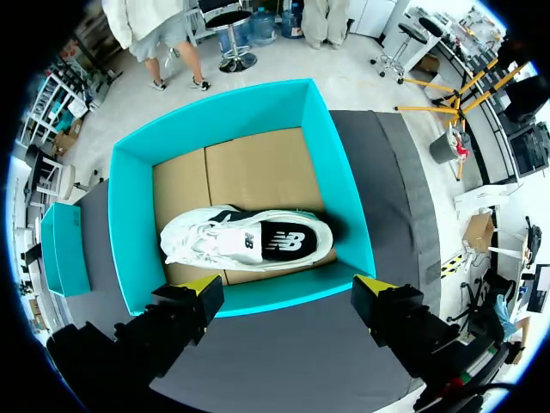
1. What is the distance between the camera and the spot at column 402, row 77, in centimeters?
The depth is 130.5cm.
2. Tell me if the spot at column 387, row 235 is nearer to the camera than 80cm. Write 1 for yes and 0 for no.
1
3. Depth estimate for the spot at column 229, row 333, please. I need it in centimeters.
30.2cm or so.
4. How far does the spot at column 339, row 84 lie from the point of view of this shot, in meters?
1.290m, roughly.
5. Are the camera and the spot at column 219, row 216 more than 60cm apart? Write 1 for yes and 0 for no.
0
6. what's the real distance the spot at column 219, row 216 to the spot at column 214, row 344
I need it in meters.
0.295m or so.
